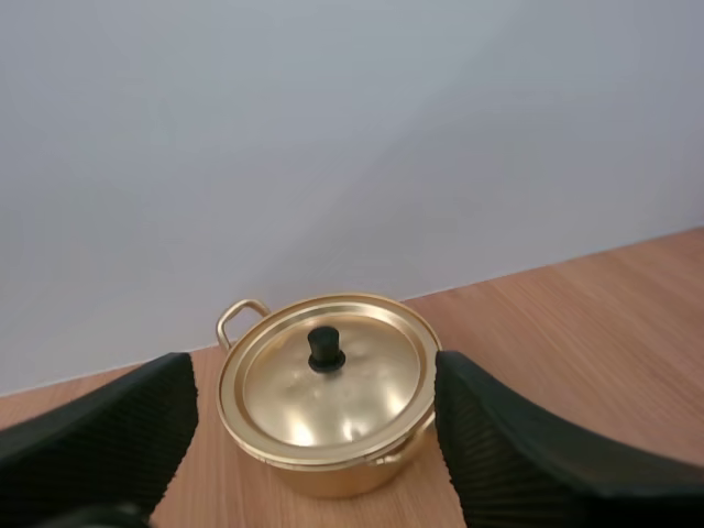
Distance from camera: which is greater, the spot at pixel <463, 381> or the lidded pot at pixel <330, 475>? lidded pot at pixel <330, 475>
Range to the knob at pixel <322, 345>, in inches? 11.9
Please determine whether the spot at pixel <222, 323> is closer to the camera than the spot at pixel <658, 83>. yes
Work out how far the lidded pot at pixel <330, 475> is from the spot at pixel <142, 502>. Measure in inches. 7.9
Distance, the knob at pixel <322, 345> to the spot at pixel <431, 23>, in inches? 11.0
Not the pixel distance, the real one: how far is the spot at pixel <108, 481> from the spot at pixel <463, 381>, in inches? 2.9
The spot at pixel <108, 481> — depth, in inches? 3.2
Depth to the spot at pixel <431, 23>, please. Measure in inches. 14.1
